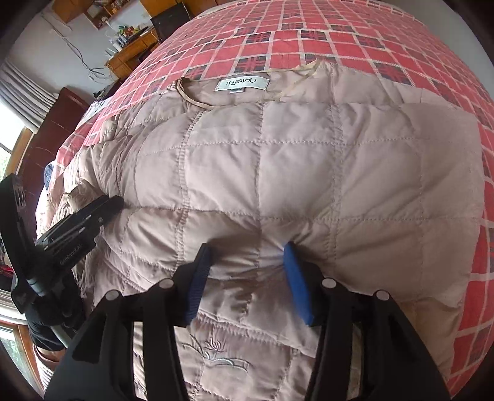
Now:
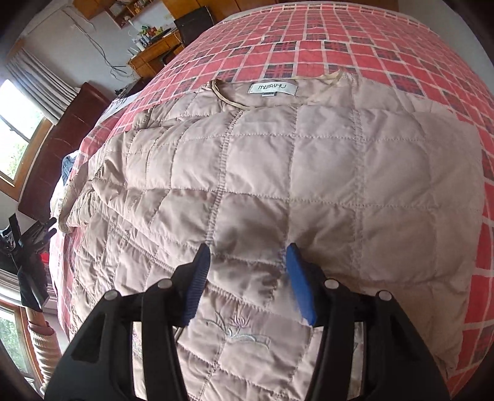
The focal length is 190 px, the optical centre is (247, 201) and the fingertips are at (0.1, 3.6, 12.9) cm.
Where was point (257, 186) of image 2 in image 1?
[223, 203]
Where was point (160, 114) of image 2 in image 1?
[126, 121]
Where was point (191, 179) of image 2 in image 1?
[154, 198]
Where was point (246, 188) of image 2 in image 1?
[212, 205]
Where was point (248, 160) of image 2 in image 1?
[208, 175]
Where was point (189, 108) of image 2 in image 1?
[153, 112]
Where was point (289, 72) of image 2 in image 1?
[261, 64]
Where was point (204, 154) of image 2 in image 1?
[161, 170]
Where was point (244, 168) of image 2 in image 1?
[205, 185]
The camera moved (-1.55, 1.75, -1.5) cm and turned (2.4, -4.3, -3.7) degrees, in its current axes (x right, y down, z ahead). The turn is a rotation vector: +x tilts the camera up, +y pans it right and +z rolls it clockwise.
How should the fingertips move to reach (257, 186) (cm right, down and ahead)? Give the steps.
Match in image 1: (223, 203)
Lens distortion: small
With the camera's turn undone = (223, 203) rotated by (-2.4, 4.3, 3.7) degrees = (237, 210)
Parallax in y = 210 − 186 = 24 px
Pixels from centre = 210 − 201 = 9 px
Depth = (focal length × move down − pixels from centre × move ahead) / parallax = (190 × 1.75 − 9 × (-1.5)) / 24 = (332.5 − (-13.5)) / 24 = 346 / 24 = 14.4 cm
Right of the camera = (x − centre x) × depth / focal length = (257 − 247) × 14.4 / 190 = 0.8 cm
Down from the camera = (y − centre y) × depth / focal length = (186 − 201) × 14.4 / 190 = -1.1 cm
Offset = (right, down, depth) − fingertips = (0.8, -1.1, 14.4) − (0.1, 3.6, 12.9) = (0.7, -4.7, 1.5) cm
Between the fingers? no
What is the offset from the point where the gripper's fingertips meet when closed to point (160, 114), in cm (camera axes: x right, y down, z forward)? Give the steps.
Match in image 1: (126, 121)
Lens distortion: too large to triangulate
Depth ≈ 26.0 cm
Right of the camera ≈ -14.1 cm
Down from the camera ≈ -14.0 cm
Offset = (right, down, depth) − fingertips = (-14.1, -14.0, 26.0) − (0.1, 3.6, 12.9) = (-14.2, -17.6, 13.1) cm
Between the fingers? no
